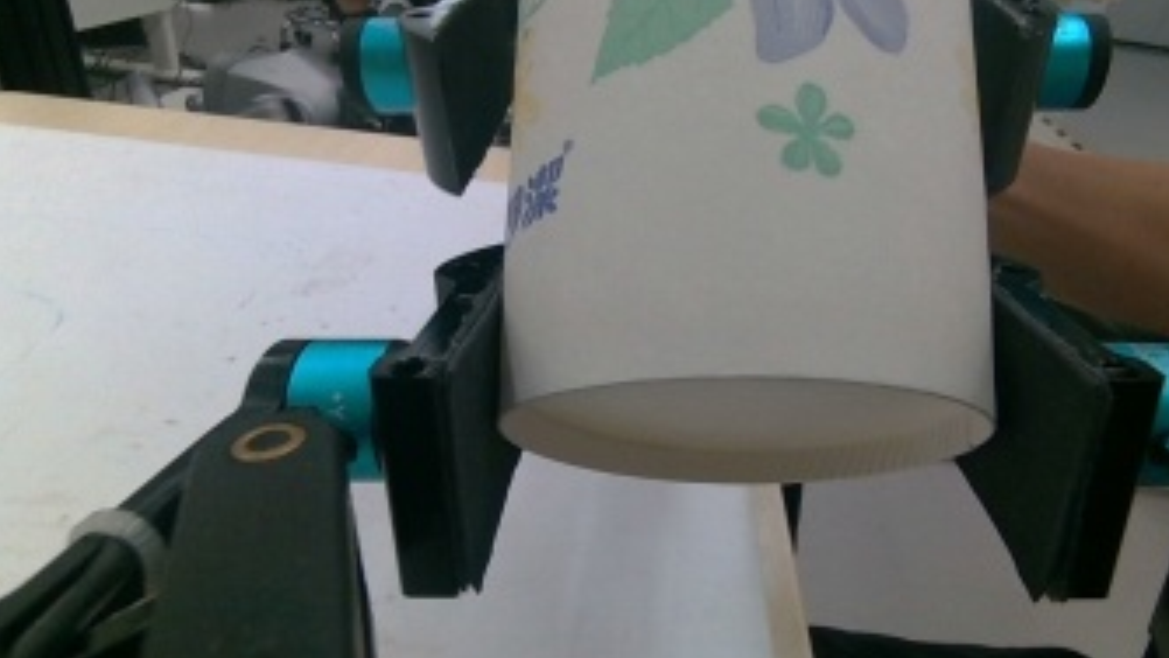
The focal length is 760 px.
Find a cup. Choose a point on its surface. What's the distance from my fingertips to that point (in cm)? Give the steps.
Where the fingertips would meet: at (726, 344), depth: about 11.4 cm
Cup: at (743, 190), depth: about 7.4 cm
Ahead = object depth - fingertip depth = 7.4 - 11.4 = -4.0 cm
Right of the fingertips: about -0.2 cm
Down from the fingertips: about -1.8 cm
Straight-line distance = sqrt(ahead^2 + right^2 + down^2) = sqrt((-4.0)^2 + (-0.2)^2 + (-1.8)^2) = 4.4 cm
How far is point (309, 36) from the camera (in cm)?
276.0
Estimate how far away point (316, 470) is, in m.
0.067
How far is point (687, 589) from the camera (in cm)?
25.6
